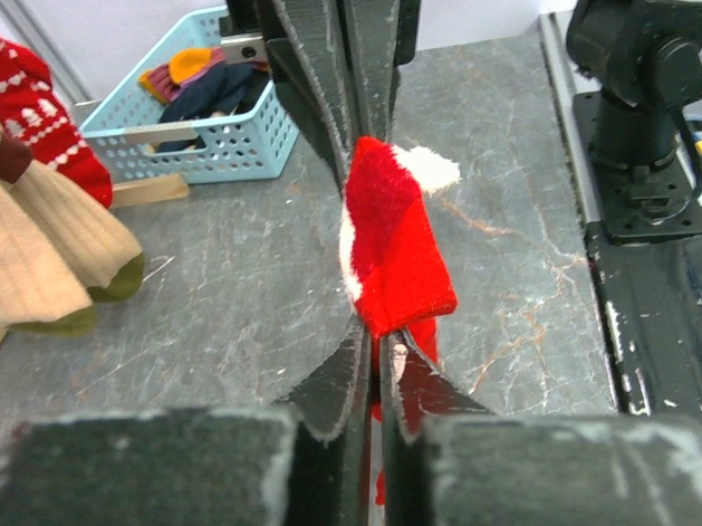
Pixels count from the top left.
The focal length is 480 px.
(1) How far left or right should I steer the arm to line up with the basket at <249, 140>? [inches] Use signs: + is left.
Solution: 5.0
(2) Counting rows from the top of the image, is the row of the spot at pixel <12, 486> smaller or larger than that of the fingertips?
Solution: larger
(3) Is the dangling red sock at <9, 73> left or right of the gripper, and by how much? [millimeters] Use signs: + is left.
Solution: 277
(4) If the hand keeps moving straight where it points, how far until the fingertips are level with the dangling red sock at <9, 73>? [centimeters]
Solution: 25.7
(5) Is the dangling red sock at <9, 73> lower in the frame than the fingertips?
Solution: no
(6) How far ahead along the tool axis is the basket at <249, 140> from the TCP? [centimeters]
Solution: 30.8
